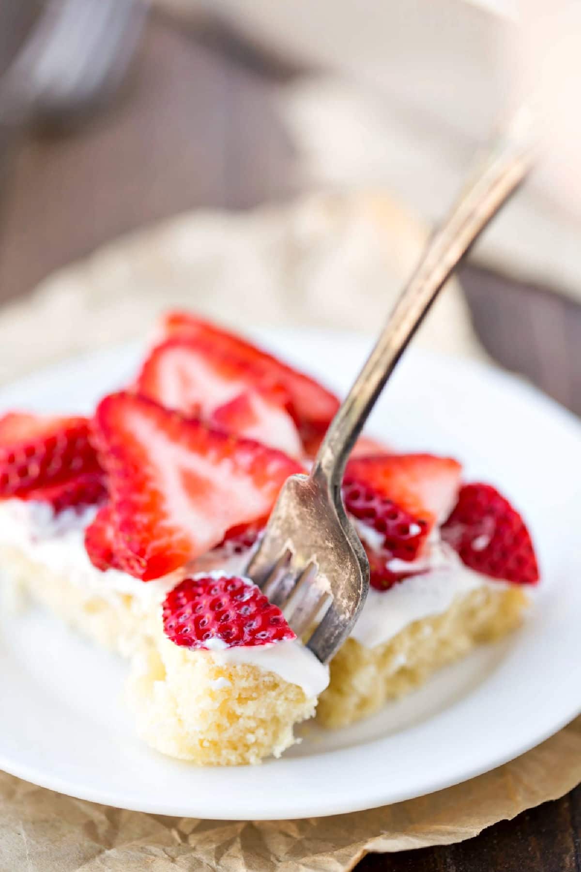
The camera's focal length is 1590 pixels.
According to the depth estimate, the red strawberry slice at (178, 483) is 15 inches from the camera.
